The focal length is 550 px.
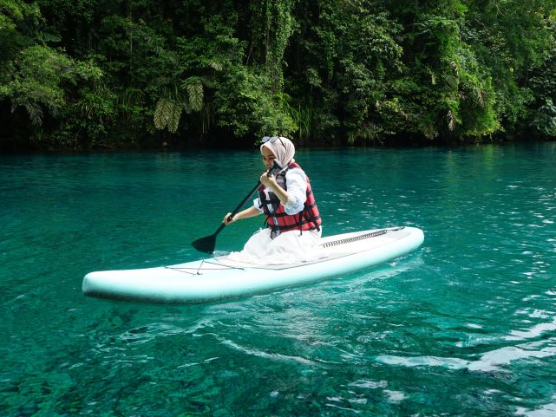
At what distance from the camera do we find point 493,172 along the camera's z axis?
46.2 feet

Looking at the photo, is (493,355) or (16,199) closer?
(493,355)

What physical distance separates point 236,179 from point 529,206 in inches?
241

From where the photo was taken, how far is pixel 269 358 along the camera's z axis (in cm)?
351

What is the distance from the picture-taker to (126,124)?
20.4 meters

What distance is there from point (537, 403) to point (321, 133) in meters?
20.4

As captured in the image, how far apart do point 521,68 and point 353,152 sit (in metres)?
14.3

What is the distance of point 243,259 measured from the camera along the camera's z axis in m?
5.08

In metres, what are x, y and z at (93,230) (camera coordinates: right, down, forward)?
(-2.47, 0.29, 7.38)

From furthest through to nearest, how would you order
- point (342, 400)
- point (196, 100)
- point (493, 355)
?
1. point (196, 100)
2. point (493, 355)
3. point (342, 400)

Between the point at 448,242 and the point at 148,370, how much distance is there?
4.49 m

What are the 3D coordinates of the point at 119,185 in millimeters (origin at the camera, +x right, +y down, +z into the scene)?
(-3338, -492, 11601)

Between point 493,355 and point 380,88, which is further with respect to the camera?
point 380,88

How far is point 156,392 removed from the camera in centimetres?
310

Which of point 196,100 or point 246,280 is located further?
point 196,100

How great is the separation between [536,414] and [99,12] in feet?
69.2

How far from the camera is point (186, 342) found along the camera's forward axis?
3.78m

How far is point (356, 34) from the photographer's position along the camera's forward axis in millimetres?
22297

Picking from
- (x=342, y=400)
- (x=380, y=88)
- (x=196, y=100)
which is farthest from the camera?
(x=380, y=88)

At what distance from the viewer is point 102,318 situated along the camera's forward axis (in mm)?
4172

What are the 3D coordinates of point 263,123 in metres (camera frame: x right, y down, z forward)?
(-0.52, -2.98, 19.38)

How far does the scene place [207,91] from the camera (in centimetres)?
2028

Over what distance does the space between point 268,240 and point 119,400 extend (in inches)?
97.4
